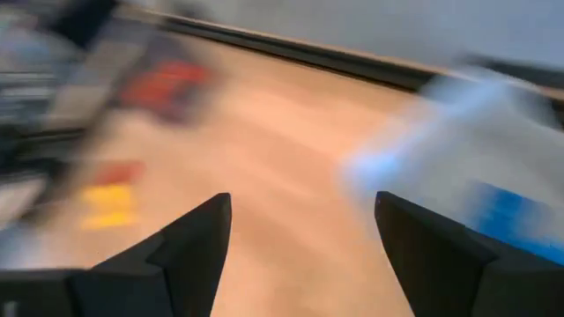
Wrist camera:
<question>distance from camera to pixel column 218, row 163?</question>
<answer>38.3 cm</answer>
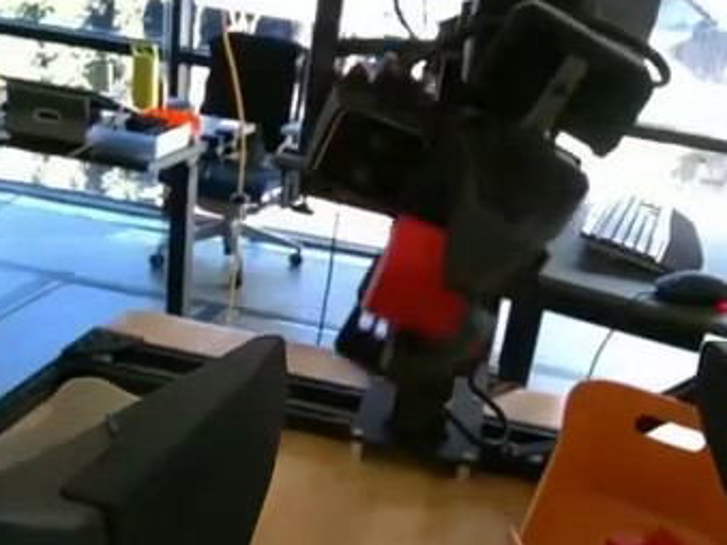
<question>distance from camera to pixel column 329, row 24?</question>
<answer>114.4 cm</answer>
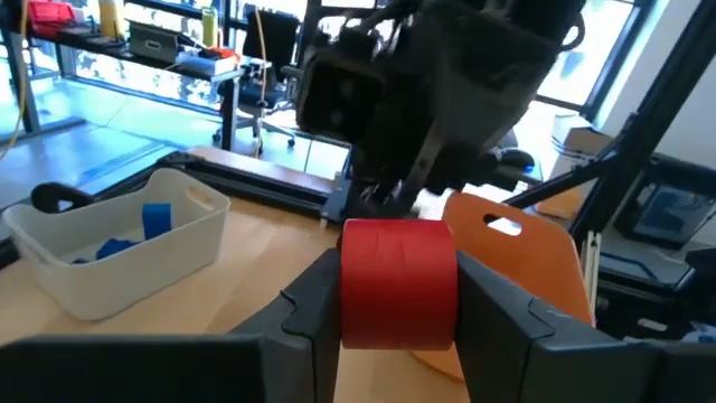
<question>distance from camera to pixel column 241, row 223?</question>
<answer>59.3 cm</answer>
